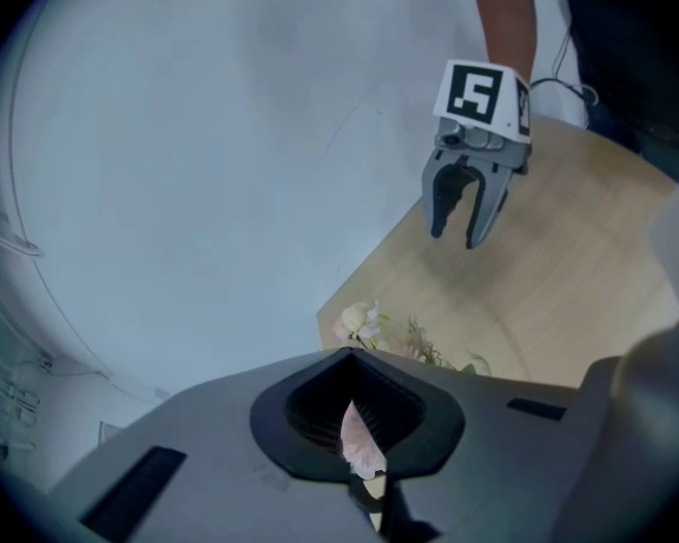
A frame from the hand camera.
What depth does the camera see the spot at pixel (x=459, y=259) at (cm)? Number only.
=> 29.4
What's the camera-distance offset of the spot at pixel (x=231, y=133) beyond the spot at pixel (x=493, y=166) (cm)? Number only.
=> 14.5
In this picture, how far from the camera is the spot at pixel (x=456, y=167) (cm)? Number only.
=> 16.5
Which sits in front relative to the camera, the spot at pixel (x=357, y=136) or the spot at pixel (x=226, y=121)?
=> spot at pixel (x=226, y=121)
